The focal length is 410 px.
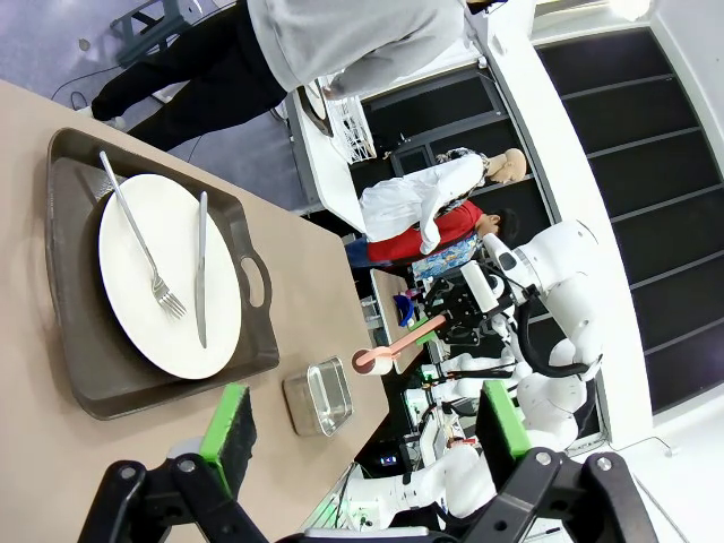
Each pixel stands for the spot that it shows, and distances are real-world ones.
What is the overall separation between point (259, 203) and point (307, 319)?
259 millimetres

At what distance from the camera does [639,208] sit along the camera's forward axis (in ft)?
12.637

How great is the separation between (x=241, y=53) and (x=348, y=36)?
290mm

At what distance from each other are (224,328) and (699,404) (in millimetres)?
5109

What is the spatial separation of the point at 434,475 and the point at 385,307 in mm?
1255

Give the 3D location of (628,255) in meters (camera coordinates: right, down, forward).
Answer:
(2.948, -0.249, 3.876)

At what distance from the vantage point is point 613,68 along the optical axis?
3982 millimetres

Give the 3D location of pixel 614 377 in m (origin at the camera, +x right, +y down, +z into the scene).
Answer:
(2.753, 1.080, 3.791)

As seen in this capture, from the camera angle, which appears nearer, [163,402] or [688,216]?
[163,402]

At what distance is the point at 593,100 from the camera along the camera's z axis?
407.1cm

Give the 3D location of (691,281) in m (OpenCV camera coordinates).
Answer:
(3.755, 0.039, 3.602)

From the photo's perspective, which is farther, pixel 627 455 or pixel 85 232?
pixel 627 455

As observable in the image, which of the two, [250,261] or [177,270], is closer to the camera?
[177,270]

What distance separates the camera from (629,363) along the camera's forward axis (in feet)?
12.287

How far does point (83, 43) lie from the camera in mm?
1356

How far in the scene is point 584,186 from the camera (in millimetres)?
4071

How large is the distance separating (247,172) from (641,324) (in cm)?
419.7

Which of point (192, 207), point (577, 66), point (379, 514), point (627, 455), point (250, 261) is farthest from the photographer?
point (577, 66)

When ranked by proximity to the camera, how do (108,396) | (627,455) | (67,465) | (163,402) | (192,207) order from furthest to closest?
(627,455) → (192,207) → (163,402) → (108,396) → (67,465)

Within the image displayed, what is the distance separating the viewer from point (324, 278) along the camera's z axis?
1.036m

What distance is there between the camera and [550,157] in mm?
4219

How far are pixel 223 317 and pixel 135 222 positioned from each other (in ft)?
0.607

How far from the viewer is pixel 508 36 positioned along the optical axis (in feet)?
14.070
